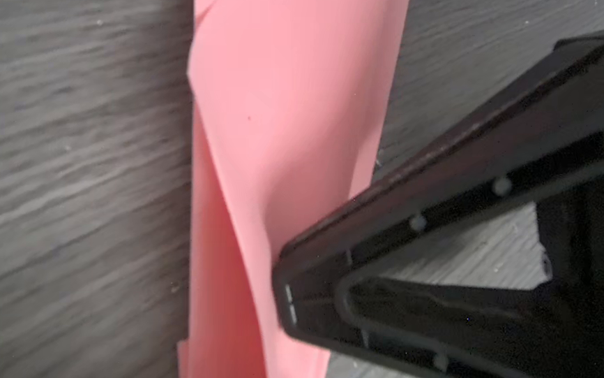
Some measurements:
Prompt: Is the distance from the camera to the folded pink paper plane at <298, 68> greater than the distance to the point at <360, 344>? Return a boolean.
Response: True

